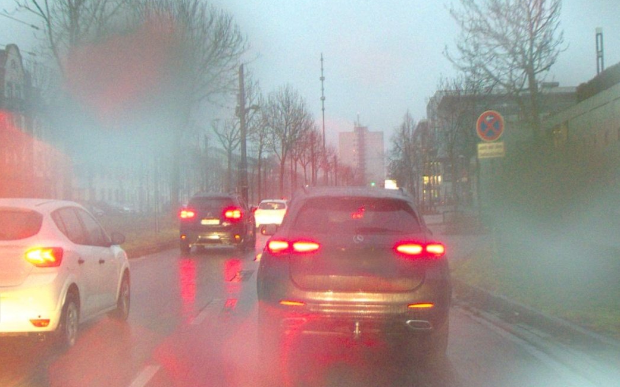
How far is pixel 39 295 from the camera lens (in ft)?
28.5

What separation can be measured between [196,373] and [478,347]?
2.43 m

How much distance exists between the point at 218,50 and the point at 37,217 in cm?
2703

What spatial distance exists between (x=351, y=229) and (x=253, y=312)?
1.08m

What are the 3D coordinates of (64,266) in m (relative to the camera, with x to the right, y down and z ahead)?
(-2.27, 0.64, 8.99)

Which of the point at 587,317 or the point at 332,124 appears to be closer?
the point at 332,124

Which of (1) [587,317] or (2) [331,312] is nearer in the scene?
(2) [331,312]

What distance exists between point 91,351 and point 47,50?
15642 mm

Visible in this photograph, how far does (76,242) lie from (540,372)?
169 inches

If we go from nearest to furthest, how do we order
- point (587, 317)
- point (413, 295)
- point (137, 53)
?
point (413, 295), point (587, 317), point (137, 53)

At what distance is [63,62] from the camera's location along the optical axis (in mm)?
24316

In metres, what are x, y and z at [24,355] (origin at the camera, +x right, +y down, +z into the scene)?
(-2.54, 1.38, 8.65)

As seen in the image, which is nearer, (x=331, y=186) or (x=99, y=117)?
(x=331, y=186)

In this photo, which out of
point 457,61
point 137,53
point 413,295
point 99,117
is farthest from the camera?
point 99,117

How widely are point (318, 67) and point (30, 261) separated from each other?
3.10 metres

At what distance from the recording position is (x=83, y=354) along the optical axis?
8697mm

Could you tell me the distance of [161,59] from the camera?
32398 mm

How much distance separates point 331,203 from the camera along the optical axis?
8.39m

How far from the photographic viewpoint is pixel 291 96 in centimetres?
836

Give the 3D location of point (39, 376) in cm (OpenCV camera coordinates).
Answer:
(-239, 154, 861)

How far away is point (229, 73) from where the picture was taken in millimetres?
37544

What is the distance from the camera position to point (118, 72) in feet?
87.1

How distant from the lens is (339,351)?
324 inches
